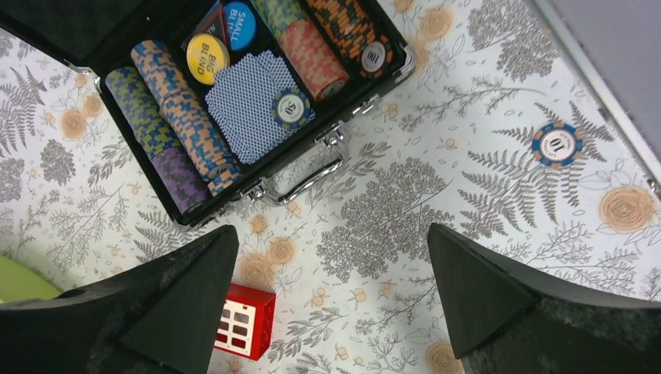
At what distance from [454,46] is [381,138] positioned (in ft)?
0.361

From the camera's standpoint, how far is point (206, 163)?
0.338 metres

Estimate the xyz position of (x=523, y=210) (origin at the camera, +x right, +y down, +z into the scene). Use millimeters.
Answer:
(177, 19, 312)

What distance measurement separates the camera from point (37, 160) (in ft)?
1.490

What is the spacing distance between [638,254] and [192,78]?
1.525ft

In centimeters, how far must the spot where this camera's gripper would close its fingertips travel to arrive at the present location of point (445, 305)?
5.5

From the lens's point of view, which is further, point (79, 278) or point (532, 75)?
point (79, 278)

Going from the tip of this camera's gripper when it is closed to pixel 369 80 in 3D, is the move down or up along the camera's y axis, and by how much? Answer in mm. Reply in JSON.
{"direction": "up", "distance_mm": 121}

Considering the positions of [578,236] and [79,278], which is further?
[79,278]

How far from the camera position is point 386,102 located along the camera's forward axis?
337 mm

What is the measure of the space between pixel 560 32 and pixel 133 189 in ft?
1.602

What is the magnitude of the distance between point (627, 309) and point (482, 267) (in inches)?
1.73

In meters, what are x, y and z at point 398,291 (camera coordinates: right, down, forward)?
(0.067, 0.103, 0.345)

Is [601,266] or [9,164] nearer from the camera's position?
[601,266]

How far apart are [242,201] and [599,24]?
38.0 cm

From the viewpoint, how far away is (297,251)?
0.370 meters

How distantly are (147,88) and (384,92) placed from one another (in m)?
0.257

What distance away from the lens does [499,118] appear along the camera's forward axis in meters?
0.313

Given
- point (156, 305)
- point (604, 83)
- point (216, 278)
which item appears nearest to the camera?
point (156, 305)

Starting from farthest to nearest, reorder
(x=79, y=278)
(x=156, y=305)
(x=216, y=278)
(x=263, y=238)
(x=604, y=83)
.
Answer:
(x=79, y=278), (x=263, y=238), (x=604, y=83), (x=216, y=278), (x=156, y=305)

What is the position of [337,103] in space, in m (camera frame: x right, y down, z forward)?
(0.003, -0.084, 0.324)

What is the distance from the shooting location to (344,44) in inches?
11.98

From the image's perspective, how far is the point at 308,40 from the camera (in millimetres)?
306

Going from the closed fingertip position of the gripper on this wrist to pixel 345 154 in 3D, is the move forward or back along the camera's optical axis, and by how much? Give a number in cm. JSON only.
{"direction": "forward", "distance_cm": 19.8}

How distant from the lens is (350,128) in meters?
0.347

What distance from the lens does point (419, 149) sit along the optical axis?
33.2 centimetres

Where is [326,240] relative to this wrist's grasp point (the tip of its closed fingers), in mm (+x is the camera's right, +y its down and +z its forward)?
(-6, 35, 211)
